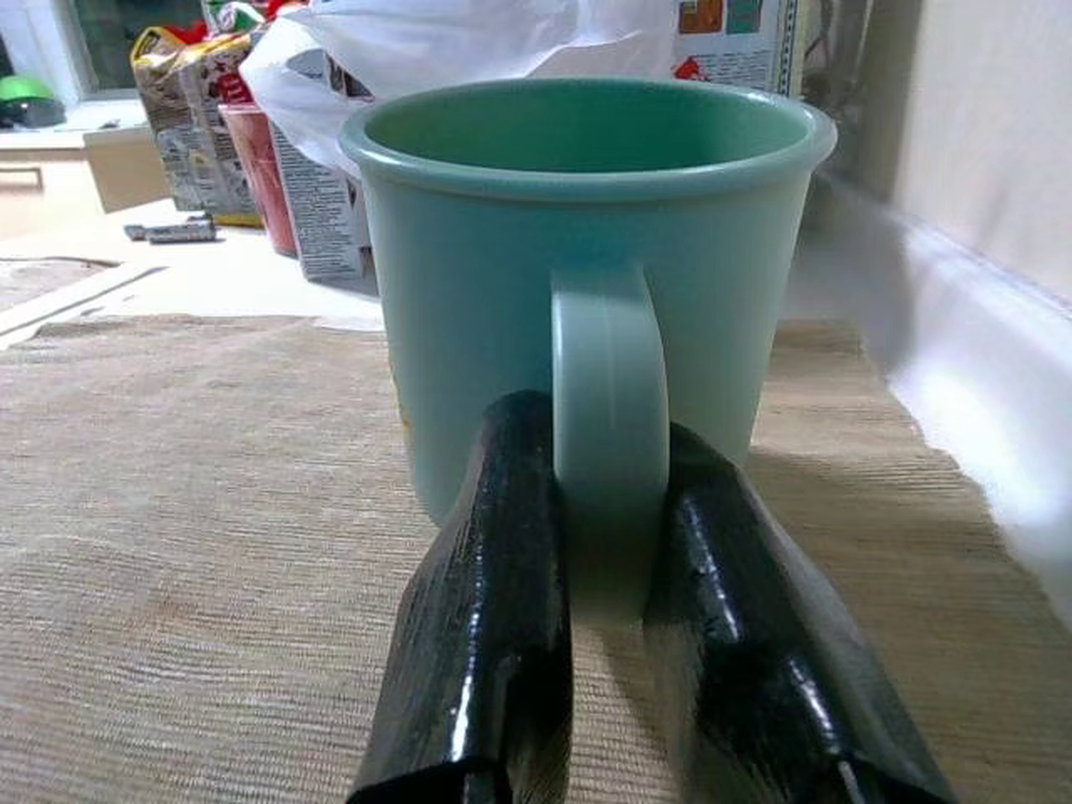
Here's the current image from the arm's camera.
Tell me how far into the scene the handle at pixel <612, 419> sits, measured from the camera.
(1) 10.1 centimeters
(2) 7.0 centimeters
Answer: 2
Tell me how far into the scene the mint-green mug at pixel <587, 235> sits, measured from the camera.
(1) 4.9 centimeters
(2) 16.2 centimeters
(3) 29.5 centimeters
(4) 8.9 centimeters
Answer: 4
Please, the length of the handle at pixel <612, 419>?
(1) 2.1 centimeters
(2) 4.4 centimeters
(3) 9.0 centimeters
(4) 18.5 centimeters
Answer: 2
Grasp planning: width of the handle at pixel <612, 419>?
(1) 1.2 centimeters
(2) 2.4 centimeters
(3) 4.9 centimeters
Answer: 1
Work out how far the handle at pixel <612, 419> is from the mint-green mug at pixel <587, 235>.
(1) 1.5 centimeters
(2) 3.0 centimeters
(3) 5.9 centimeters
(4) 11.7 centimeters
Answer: 2
